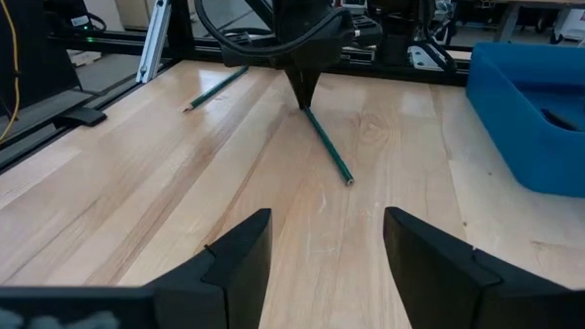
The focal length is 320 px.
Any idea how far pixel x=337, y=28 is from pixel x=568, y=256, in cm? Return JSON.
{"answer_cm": 25.9}
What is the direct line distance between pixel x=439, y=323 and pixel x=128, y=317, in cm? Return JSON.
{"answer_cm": 6.6}
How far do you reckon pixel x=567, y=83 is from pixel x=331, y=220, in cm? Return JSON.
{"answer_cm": 41.9}
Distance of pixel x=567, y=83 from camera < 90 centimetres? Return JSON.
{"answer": true}
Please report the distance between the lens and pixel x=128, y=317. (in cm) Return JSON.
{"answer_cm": 3.6}
